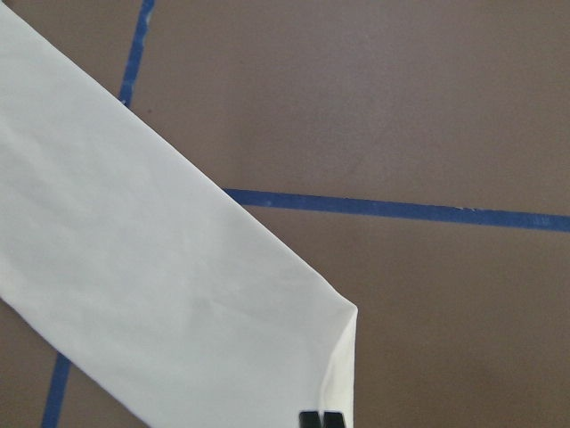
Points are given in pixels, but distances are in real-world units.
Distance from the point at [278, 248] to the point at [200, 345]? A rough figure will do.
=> distance from the point at [200, 345] to the point at [278, 248] is roughly 73mm
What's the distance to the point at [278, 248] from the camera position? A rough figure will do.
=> The image puts the point at [278, 248] at a depth of 256mm.
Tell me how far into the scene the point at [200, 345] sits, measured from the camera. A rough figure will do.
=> The range from the camera to the point at [200, 345] is 243mm.
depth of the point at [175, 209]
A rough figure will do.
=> The range from the camera to the point at [175, 209] is 267mm.
